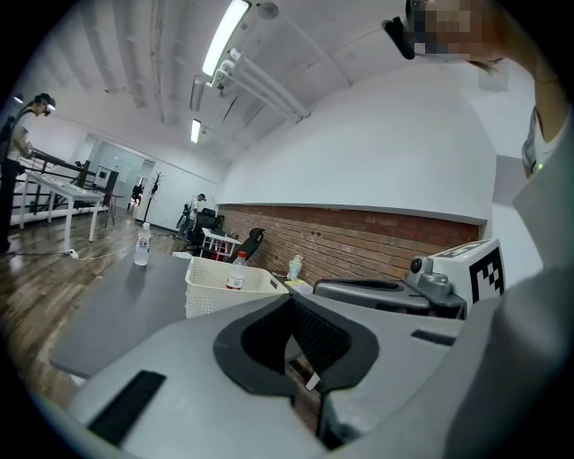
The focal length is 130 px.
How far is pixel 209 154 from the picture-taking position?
4152 mm

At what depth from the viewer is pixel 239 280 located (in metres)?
0.496

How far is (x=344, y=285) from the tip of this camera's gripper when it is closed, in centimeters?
4.8

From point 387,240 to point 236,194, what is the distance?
286.0 centimetres

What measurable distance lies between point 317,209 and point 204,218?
293.9cm

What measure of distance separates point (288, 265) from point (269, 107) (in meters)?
2.687

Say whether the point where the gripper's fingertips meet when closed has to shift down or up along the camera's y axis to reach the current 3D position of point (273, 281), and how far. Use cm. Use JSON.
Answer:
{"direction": "down", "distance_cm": 19.7}

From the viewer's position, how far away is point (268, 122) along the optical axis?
2348 mm

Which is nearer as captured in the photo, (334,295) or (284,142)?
(334,295)

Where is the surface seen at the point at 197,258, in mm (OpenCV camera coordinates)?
(-394, 135, 520)

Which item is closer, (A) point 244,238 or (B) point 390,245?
(B) point 390,245

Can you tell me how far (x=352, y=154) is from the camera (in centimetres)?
94.6

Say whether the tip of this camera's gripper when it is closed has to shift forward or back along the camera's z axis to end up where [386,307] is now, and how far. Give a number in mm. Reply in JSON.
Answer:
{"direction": "back", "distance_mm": 22}

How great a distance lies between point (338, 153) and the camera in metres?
1.053

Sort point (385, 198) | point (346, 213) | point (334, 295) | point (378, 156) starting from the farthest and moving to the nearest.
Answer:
point (346, 213), point (378, 156), point (385, 198), point (334, 295)

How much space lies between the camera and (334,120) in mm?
1199

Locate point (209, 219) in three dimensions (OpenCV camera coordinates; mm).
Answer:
(-1990, -219, 3144)

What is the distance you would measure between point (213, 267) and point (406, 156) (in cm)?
124.9

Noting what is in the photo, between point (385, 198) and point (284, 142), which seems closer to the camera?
point (385, 198)

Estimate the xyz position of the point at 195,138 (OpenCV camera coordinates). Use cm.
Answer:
(-255.3, -245.9, 288.7)

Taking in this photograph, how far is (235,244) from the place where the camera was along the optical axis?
231.7 cm

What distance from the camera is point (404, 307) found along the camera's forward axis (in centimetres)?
8.0

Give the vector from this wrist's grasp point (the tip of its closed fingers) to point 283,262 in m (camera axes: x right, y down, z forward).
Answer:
(-0.053, 0.305, 1.272)

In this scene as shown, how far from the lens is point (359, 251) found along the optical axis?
869 mm

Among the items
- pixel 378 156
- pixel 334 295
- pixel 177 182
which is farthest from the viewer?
pixel 177 182

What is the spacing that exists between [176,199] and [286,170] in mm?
4329

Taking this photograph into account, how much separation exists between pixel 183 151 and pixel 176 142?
16.68 inches
